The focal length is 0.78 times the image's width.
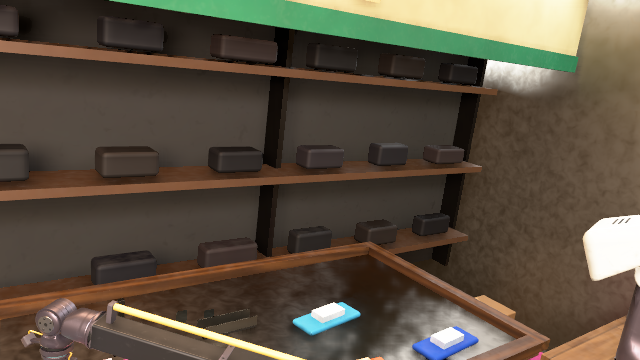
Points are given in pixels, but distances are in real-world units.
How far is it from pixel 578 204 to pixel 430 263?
54.80 inches

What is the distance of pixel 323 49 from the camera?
7.900 feet

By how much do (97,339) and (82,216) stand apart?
4.048ft

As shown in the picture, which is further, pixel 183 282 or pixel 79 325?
pixel 183 282

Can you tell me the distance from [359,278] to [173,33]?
4.504ft

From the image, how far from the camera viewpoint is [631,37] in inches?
117.58

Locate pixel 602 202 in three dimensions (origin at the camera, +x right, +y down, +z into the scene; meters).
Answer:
(1.769, 0.141, 3.163)

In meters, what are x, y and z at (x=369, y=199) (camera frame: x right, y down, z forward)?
(0.310, 0.122, 3.169)

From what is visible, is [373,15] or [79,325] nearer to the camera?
[79,325]

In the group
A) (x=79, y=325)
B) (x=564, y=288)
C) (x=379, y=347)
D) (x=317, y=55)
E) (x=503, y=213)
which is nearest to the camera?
(x=79, y=325)

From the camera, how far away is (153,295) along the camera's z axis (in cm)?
195.6

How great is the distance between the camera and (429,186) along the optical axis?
136.88 inches

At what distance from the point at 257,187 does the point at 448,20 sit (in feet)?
4.200

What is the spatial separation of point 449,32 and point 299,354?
1.692 metres

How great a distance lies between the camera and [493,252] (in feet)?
12.528

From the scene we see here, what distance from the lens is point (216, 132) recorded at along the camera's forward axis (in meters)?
2.439

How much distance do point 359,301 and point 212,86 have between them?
1.185 metres

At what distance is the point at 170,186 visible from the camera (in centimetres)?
207.6

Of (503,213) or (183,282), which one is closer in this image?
(183,282)

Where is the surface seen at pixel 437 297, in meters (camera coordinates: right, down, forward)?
(0.521, 0.521, 2.240)

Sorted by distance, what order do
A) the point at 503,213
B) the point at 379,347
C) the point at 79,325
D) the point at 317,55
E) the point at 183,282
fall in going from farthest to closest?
1. the point at 503,213
2. the point at 317,55
3. the point at 183,282
4. the point at 379,347
5. the point at 79,325

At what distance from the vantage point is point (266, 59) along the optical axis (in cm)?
223.2

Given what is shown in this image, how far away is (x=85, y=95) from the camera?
205.7 cm
